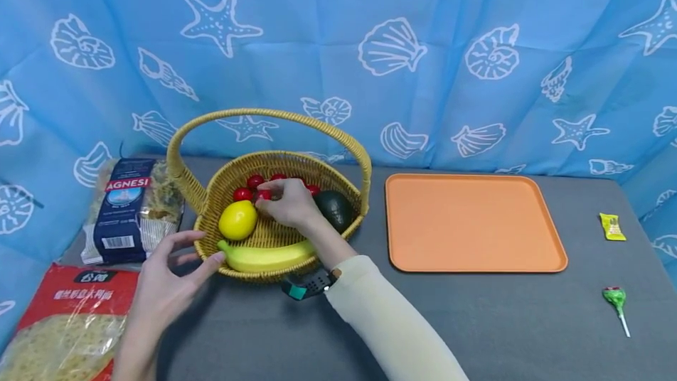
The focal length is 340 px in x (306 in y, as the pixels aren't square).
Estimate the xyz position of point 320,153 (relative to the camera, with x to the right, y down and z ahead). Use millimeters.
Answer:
(-36, -83, 683)

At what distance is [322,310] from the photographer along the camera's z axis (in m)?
0.520

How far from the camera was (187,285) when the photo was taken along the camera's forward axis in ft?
1.424

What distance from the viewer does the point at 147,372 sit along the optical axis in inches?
15.83

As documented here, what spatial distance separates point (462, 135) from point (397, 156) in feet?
0.423

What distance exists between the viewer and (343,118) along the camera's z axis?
0.596 meters

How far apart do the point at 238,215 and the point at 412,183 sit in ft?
1.028

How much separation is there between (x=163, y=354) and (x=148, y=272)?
158 millimetres

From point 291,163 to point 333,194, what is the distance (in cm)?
11.6

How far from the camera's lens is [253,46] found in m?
0.482

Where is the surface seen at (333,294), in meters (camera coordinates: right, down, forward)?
(-0.005, 0.140, 0.414)

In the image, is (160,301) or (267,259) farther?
(267,259)

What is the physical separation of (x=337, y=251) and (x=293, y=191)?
134 mm

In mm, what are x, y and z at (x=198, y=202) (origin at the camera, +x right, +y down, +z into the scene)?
(-208, 19, 529)

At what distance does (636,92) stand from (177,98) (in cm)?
74.8

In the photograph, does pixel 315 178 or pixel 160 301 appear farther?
pixel 315 178

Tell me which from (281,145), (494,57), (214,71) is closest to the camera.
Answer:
(494,57)

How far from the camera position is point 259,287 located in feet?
1.784

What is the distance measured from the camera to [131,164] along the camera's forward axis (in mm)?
641

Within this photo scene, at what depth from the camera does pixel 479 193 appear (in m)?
0.616

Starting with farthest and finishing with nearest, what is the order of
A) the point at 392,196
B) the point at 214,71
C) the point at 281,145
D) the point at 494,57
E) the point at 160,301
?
the point at 281,145, the point at 392,196, the point at 214,71, the point at 494,57, the point at 160,301

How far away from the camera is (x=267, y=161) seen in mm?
641

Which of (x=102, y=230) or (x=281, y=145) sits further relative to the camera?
(x=281, y=145)
